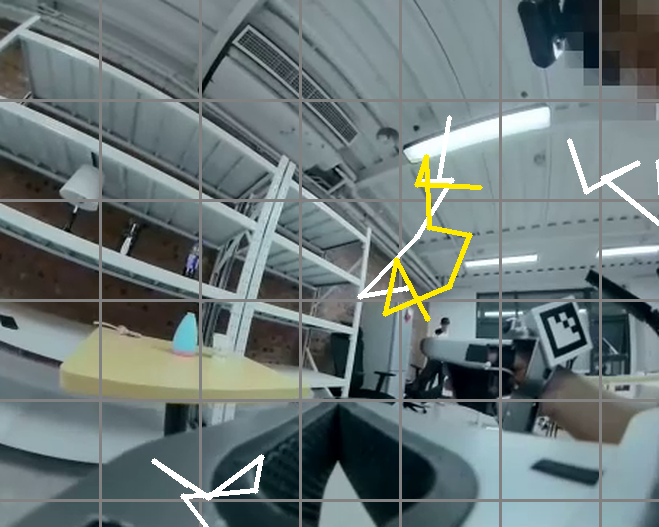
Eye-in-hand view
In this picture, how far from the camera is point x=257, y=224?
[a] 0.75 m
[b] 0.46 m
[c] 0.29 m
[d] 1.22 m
[d]
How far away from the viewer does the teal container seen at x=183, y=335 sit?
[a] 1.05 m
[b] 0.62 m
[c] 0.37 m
[b]
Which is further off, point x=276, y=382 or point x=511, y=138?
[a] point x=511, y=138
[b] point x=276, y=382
[a]
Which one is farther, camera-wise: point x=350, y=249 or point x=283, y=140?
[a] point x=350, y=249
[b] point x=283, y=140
[a]
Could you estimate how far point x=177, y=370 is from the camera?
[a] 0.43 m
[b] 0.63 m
[a]
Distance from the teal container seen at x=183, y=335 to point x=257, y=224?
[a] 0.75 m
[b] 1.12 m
[a]
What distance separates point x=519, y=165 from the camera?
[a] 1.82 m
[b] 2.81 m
[a]
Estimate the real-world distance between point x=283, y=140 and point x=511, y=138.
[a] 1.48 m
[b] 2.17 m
[b]
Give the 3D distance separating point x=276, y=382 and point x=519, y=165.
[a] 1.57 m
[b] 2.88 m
[b]
